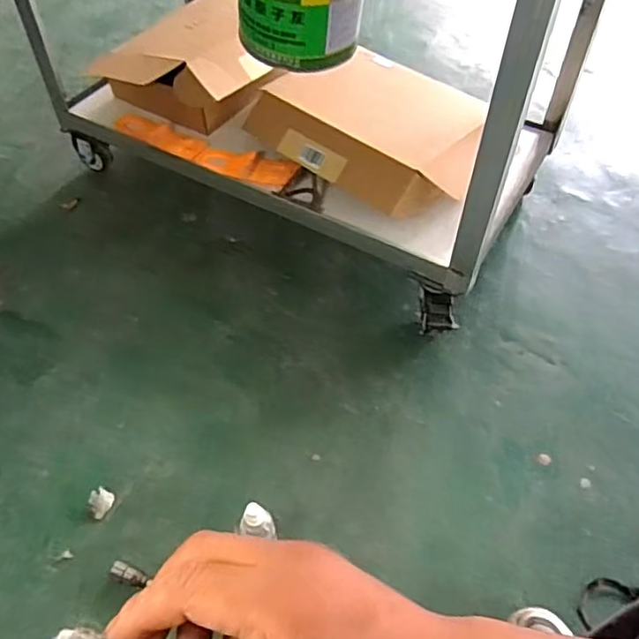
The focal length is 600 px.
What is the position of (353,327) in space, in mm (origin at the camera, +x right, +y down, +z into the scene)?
(59, 14, 1034)

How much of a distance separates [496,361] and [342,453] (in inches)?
12.15

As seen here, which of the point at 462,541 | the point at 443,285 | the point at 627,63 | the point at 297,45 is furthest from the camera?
the point at 627,63

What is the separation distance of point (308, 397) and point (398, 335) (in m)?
0.192

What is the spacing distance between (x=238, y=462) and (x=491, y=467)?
14.65 inches

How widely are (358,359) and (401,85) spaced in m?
0.517

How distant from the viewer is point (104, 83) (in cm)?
125.0

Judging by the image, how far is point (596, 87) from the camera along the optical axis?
1.437 metres

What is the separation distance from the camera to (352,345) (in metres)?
1.011

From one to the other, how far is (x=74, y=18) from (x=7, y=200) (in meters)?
0.753

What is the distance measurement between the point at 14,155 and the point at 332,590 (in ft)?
4.526

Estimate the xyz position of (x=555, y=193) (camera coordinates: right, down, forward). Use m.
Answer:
(0.496, -0.264, 1.259)

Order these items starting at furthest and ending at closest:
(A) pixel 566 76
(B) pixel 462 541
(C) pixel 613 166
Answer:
(C) pixel 613 166 → (A) pixel 566 76 → (B) pixel 462 541

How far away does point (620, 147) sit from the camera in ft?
4.300

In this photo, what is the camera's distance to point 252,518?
0.725 meters

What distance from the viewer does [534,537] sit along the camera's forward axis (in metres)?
0.815

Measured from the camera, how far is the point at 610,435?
35.84 inches

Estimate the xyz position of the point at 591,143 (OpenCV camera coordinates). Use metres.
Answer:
(0.599, -0.388, 1.318)

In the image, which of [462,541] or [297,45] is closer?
[297,45]

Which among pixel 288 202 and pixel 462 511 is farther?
pixel 288 202

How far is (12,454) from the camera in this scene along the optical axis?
909 mm

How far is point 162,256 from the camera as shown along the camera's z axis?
1.162 metres
